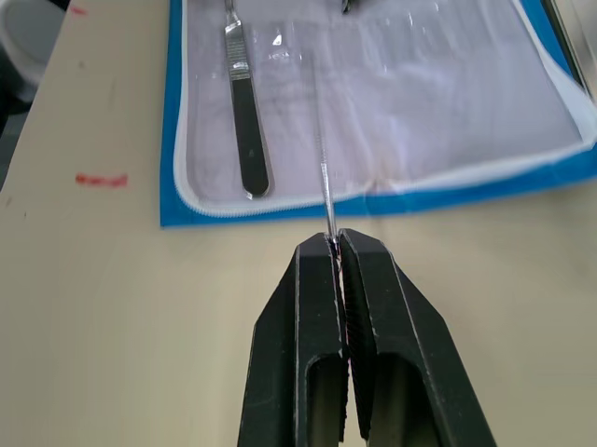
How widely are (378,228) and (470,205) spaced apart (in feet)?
0.144

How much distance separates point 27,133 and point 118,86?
42 mm

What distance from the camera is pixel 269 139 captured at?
0.159m

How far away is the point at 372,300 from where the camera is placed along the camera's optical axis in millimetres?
65

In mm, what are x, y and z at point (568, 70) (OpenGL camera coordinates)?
(135, 74, -180)

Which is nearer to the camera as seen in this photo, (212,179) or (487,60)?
(212,179)

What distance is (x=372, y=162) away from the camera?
16.0 centimetres

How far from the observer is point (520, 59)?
18.1 centimetres

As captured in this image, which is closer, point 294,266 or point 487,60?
point 294,266

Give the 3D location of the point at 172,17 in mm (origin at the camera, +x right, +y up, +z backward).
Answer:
(-61, 100, -180)

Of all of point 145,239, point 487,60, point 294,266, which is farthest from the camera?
point 487,60

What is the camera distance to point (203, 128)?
15.6cm

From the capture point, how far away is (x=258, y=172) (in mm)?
151

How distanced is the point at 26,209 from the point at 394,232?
0.147m

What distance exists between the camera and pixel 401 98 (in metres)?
0.173

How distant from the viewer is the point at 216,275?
141 millimetres

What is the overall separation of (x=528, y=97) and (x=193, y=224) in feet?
0.550
